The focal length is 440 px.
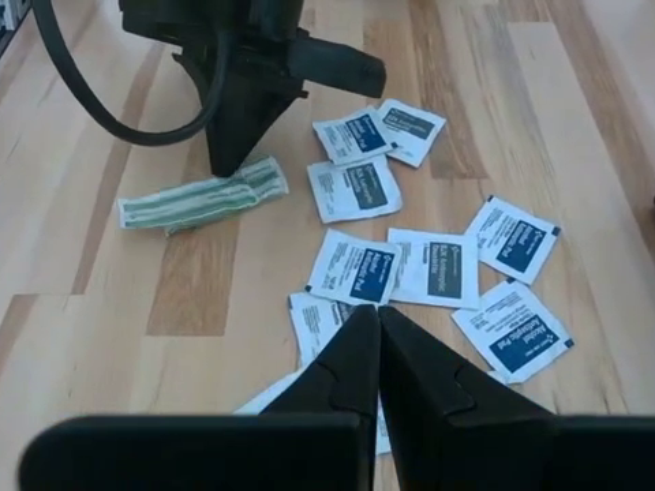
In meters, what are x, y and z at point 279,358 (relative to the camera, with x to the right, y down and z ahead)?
(-0.027, 0.063, 0.247)

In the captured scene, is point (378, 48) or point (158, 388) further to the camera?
point (378, 48)

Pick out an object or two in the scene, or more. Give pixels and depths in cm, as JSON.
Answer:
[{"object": "square packets", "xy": [423, 266], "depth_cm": 27.4}]

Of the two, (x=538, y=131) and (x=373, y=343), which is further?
(x=538, y=131)

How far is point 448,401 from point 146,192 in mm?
292

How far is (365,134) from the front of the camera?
1.079 ft

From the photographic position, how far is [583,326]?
252mm

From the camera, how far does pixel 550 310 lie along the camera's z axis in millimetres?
258

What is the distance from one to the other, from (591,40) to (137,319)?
431 millimetres

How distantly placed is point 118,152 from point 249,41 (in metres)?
0.149

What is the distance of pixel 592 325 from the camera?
0.827 feet

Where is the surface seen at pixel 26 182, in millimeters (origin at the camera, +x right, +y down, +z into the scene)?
(-215, -45, 317)

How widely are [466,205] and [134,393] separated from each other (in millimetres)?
232

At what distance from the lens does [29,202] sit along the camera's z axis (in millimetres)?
307

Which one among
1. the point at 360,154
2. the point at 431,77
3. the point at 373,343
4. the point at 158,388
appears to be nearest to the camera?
the point at 373,343

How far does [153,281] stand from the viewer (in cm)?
27.4

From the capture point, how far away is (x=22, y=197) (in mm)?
310

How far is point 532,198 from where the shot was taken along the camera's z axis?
0.300 metres
